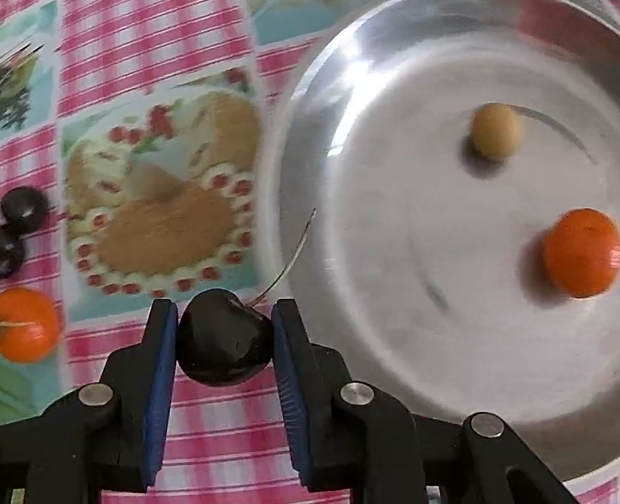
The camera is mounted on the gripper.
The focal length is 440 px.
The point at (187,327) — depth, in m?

0.111 metres or so.

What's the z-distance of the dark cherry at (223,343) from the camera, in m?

0.109 metres.

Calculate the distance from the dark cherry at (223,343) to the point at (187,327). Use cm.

Around 1.1 centimetres, point to point.

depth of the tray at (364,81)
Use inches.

It's about 7.6 inches away.

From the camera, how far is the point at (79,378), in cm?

Depth: 18.0 centimetres.

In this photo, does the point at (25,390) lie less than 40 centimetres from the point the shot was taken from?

yes

